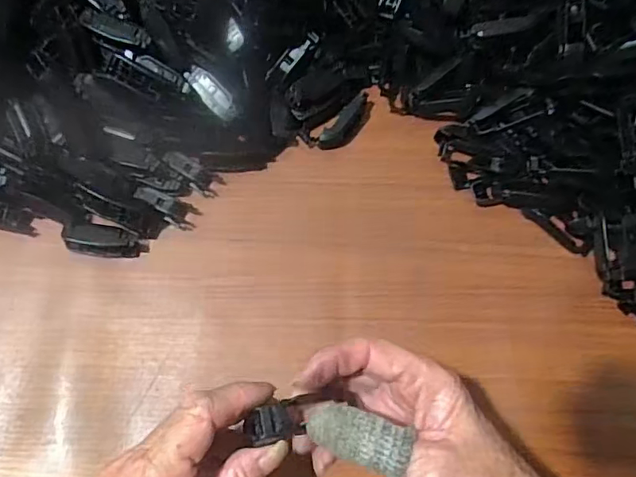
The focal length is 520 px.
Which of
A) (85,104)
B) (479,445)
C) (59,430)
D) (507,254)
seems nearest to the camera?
(479,445)

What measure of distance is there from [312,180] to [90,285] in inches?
6.92

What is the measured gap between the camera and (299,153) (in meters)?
0.401

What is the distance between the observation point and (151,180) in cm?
36.4

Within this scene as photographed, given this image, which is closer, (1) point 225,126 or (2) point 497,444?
(2) point 497,444

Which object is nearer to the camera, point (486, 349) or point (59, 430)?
point (59, 430)

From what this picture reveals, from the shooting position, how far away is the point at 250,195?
15.29 inches

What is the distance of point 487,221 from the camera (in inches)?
15.73

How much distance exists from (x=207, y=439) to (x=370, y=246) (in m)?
0.194

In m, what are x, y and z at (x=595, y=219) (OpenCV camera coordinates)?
(0.191, -0.014, 0.371)

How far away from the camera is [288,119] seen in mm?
395

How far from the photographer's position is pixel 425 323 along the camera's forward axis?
0.367 meters

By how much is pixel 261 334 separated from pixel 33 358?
0.150 meters

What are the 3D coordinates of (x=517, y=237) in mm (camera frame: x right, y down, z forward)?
(148, -1, 394)

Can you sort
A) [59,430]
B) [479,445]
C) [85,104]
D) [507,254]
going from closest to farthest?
1. [479,445]
2. [59,430]
3. [85,104]
4. [507,254]

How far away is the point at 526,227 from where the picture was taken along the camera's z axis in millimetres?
397

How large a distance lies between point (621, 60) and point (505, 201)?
11.9 cm

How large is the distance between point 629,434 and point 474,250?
155mm

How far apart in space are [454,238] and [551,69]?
13.5 centimetres

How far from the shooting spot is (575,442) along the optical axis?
0.349m

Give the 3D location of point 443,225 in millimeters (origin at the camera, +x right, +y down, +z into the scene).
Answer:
(93, -10, 394)

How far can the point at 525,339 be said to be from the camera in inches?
14.60

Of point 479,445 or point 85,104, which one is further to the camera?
point 85,104
